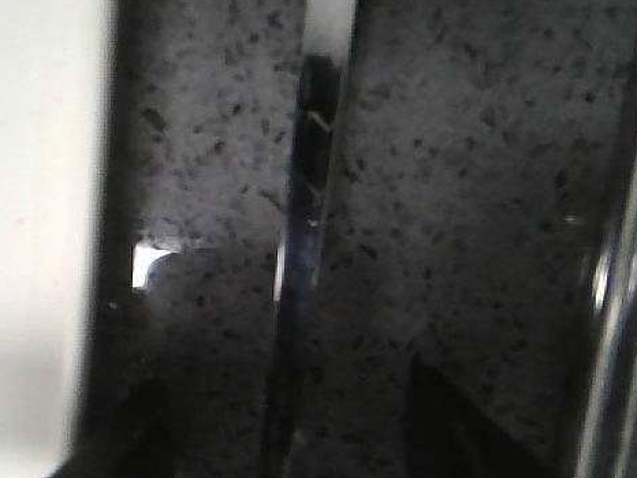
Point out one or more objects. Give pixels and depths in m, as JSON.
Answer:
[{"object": "counter", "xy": [458, 134], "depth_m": 0.117}]

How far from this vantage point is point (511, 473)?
0.081 meters

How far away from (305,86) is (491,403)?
0.066m

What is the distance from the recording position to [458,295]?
0.122 meters

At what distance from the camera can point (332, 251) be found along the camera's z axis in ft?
0.393

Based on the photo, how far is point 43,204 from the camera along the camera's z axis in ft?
0.376

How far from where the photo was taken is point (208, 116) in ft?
0.376

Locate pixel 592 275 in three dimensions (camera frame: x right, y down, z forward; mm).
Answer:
(48, 6, 122)

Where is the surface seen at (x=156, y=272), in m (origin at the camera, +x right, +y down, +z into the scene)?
(-0.029, 0.006, 0.119)

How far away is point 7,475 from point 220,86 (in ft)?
0.270

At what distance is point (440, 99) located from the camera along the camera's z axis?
116mm

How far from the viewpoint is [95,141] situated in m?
0.113

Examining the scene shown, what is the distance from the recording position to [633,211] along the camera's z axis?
0.394 ft
